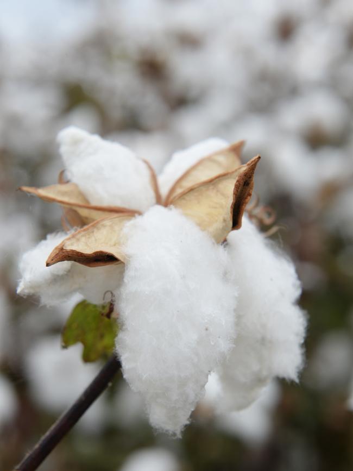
- Does the white cotton fiber at x=173, y=313 stretch wider than 0.6 inches? Yes or no?
- yes
- Checking: how far is the white cotton fiber at x=173, y=313 from my camera right now? [inches]
- about 8.0 inches
- Let me know the depth of the green leaf at x=90, y=330. [inches]
- about 9.6 inches
- Measure the straight-line distance from the green leaf at x=90, y=330 to the pointed bur segment at x=75, y=201. [inches]
- about 1.4 inches
- need width of the green leaf at x=90, y=330
[inches]
- about 0.6 inches
